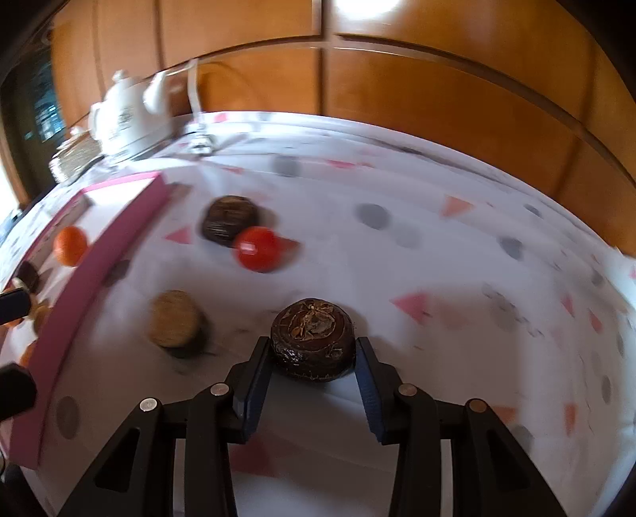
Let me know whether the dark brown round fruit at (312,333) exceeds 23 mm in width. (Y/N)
Y
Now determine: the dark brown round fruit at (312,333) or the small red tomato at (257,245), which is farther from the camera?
The small red tomato
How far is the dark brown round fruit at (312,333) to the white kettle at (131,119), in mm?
435 mm
